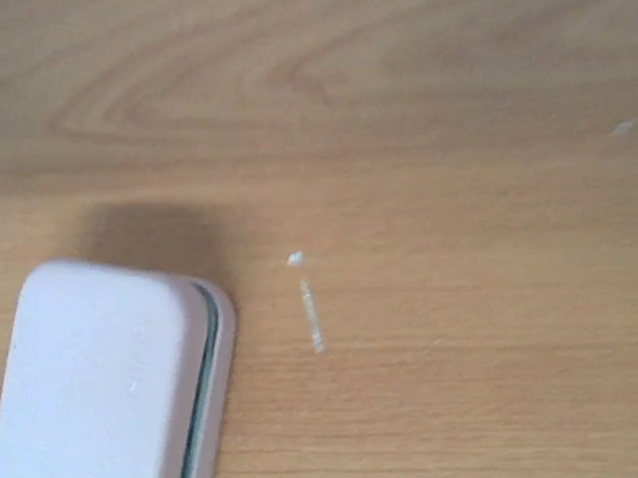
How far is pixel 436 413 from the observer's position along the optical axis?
0.621 feet

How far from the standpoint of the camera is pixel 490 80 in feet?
0.654

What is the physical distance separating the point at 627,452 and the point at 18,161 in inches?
9.33

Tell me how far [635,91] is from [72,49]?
0.656 ft

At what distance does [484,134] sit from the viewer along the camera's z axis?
7.78 inches

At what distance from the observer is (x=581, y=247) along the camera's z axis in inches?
7.26

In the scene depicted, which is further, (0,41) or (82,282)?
(0,41)

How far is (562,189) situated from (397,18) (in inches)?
2.96

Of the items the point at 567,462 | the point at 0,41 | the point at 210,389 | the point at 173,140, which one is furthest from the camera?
the point at 0,41

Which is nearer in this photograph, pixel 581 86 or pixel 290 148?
pixel 581 86

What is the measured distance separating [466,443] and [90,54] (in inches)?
7.76

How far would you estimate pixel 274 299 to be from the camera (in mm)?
210

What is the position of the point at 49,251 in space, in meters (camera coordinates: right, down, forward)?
(-0.105, 0.005, 0.241)

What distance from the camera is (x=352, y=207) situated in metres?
0.207

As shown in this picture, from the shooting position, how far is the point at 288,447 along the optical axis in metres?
0.201

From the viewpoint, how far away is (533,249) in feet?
0.618

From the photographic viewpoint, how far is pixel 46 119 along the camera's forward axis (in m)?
0.251

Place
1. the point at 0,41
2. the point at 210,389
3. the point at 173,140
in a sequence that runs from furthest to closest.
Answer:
the point at 0,41 > the point at 173,140 > the point at 210,389

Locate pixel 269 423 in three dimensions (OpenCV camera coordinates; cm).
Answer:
(-1.6, 6.1, 20.5)

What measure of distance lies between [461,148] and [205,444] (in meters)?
0.122

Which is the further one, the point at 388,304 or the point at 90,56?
the point at 90,56

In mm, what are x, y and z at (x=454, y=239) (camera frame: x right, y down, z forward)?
(41, 1, 196)

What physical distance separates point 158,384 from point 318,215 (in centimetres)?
7.4
